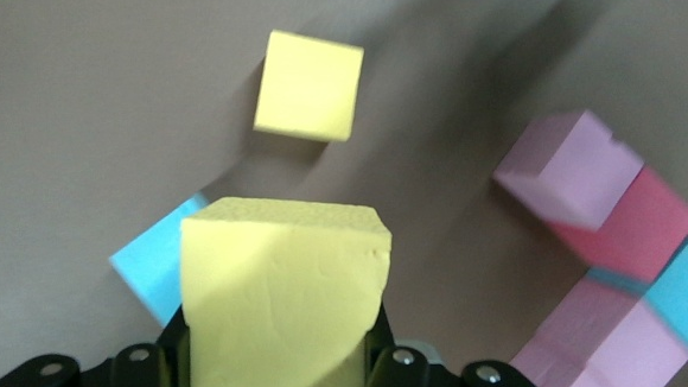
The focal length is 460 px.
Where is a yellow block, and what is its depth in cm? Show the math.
Location: (310, 82)
Endpoints: (301, 136), (317, 39)
Size in pixels = √((317 - 301)² + (136 - 39)²) = 98 px
Real size ≈ 6.2 cm
Depth = focal length · real size / size in pixels = 460 · 6.2 / 98 = 29.1 cm
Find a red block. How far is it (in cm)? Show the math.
Location: (644, 228)
Endpoints: (589, 264), (667, 186)
Size in pixels = √((667 - 589)² + (264 - 186)²) = 110 px
Real size ≈ 8.4 cm
Depth = focal length · real size / size in pixels = 460 · 8.4 / 110 = 35.1 cm
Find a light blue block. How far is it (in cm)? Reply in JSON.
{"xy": [146, 262], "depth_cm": 27.7}
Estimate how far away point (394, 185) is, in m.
0.361
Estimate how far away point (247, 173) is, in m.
0.345
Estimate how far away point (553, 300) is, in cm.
38.2
